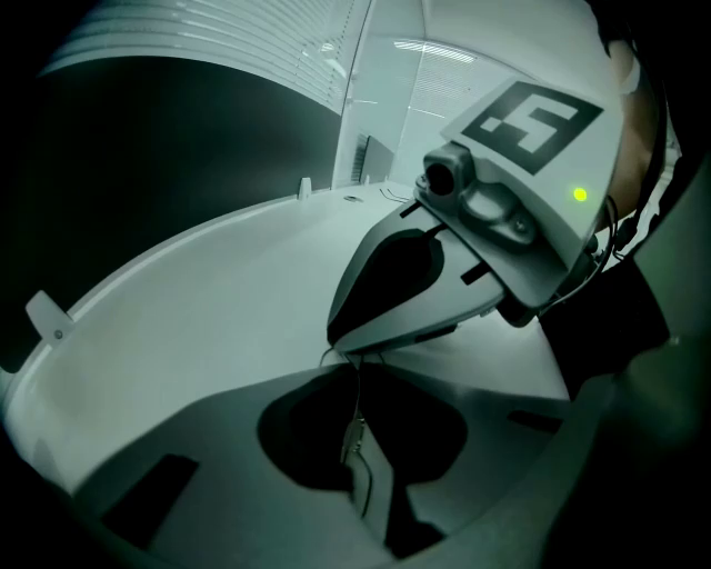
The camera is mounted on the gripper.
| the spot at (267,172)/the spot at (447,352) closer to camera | the spot at (447,352) |
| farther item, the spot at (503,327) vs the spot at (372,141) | the spot at (372,141) |
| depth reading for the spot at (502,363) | 13.6 cm |
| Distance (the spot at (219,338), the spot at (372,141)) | 89.6 cm |
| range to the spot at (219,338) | 10.2 cm |
